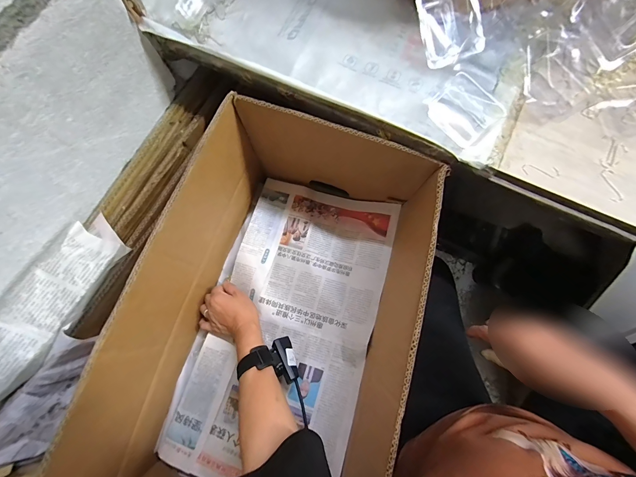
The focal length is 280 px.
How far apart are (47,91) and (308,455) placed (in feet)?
1.606

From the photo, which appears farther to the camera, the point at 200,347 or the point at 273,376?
the point at 200,347

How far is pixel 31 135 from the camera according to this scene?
0.316 metres

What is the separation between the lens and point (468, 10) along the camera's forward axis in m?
0.356

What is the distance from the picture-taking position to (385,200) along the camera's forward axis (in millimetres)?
536

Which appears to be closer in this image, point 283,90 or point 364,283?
point 283,90

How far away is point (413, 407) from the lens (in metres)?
0.418

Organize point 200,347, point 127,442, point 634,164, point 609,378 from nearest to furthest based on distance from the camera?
point 609,378
point 634,164
point 127,442
point 200,347

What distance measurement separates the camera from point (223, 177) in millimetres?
450

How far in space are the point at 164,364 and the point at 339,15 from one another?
0.593 metres

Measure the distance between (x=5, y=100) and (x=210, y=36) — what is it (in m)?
0.245

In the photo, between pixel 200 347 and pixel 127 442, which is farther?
pixel 200 347

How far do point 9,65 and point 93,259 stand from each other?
8.80 inches

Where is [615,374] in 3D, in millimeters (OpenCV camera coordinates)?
(304, 139, 284)

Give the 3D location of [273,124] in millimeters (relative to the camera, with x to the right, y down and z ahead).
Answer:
(-67, -170, 415)

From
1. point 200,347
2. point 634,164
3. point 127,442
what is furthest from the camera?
point 200,347

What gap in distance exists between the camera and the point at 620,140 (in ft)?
1.150

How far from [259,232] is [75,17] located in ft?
1.244

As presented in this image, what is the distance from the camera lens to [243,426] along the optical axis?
1.133 ft

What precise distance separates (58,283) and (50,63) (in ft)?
0.852

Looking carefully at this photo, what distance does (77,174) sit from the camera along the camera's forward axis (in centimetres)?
38.7

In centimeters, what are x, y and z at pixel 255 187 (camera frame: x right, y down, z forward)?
(-14.0, -11.3, 61.9)

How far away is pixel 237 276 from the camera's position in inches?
21.32
